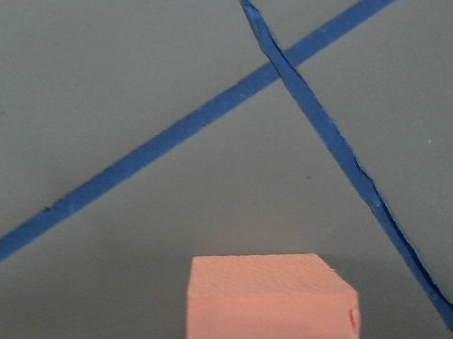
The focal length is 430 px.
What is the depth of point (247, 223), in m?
0.19
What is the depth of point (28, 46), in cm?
18.5
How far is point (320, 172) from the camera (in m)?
0.19
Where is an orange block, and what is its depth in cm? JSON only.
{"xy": [276, 305], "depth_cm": 13.7}
